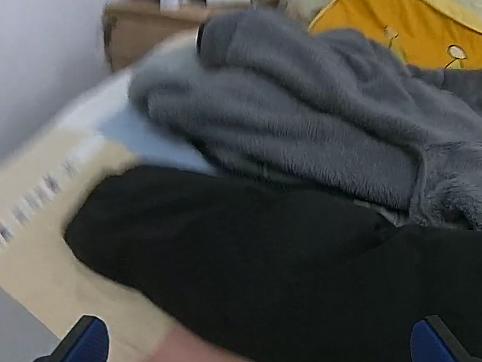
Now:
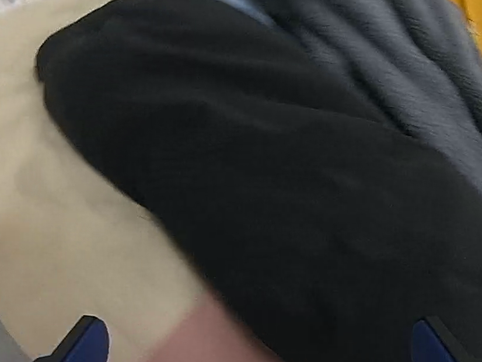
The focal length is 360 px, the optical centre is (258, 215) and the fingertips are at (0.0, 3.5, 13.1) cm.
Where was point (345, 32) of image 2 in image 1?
[233, 134]
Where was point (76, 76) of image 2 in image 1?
[84, 240]
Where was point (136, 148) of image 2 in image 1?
[121, 265]
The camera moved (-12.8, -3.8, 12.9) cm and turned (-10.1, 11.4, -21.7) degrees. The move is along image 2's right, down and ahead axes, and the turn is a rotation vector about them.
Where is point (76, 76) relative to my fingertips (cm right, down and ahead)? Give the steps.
In image 1: (84, 240)
Lens distortion: too large to triangulate
Depth ≈ 14.1 cm
Right of the camera ≈ -8.4 cm
Down from the camera ≈ -6.4 cm
From the fingertips = (right, down, depth) - fingertips = (-8.4, -6.4, 14.1) - (0.0, 3.5, 13.1) = (-8.4, -9.9, 1.0) cm
Is that point where the fingertips would close? no
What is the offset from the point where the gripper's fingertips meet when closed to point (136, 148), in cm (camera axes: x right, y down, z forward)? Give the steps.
In image 1: (121, 265)
Lens distortion: too large to triangulate
Depth ≈ 14.3 cm
Right of the camera ≈ -5.1 cm
Down from the camera ≈ -2.8 cm
From the fingertips = (right, down, depth) - fingertips = (-5.1, -2.8, 14.3) - (0.0, 3.5, 13.1) = (-5.1, -6.3, 1.2) cm
Is that point where the fingertips would close? no
